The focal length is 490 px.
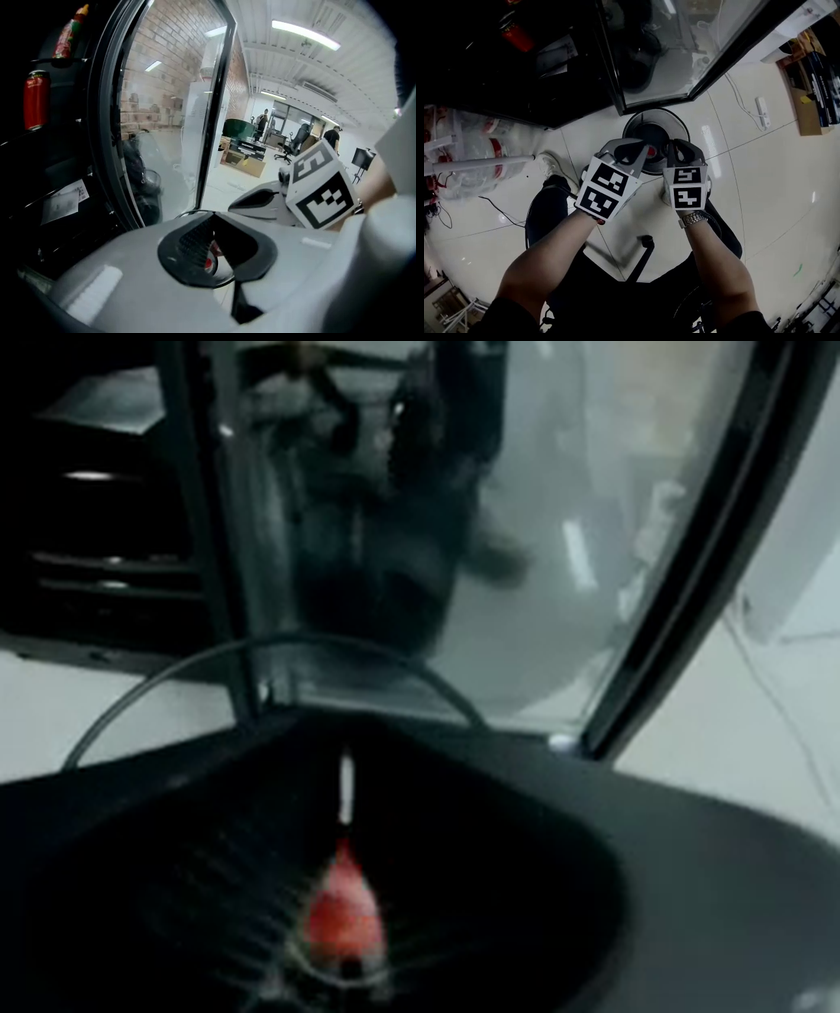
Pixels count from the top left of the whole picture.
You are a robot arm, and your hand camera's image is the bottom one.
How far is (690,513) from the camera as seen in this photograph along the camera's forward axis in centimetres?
29.7

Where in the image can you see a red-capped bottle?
[344,924]

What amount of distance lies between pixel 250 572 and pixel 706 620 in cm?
33.1

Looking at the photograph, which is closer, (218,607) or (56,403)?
(218,607)

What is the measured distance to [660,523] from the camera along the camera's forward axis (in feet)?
1.04

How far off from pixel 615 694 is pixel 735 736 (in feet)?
0.80

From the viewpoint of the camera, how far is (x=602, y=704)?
45.7cm

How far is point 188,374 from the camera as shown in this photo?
204 mm

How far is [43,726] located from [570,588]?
57.0cm

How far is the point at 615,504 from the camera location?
31.2 cm

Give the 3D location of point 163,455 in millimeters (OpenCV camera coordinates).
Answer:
(-272, -219, 429)

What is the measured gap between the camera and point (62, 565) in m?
0.46

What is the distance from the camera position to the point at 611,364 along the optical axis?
0.24 meters

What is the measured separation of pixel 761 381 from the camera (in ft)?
0.71

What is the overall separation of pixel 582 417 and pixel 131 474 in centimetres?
45.8

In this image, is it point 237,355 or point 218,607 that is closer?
point 237,355

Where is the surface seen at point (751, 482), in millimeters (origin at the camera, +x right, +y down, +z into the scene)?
(204, -100, 255)
